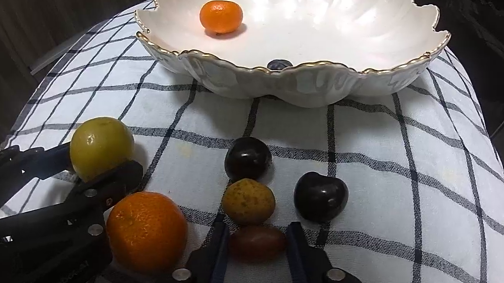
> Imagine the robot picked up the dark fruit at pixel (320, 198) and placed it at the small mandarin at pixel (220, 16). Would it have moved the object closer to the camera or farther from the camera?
farther
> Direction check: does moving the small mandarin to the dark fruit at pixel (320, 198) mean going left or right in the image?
right
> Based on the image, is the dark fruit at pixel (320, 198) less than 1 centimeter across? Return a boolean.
false
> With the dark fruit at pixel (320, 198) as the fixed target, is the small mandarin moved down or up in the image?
down
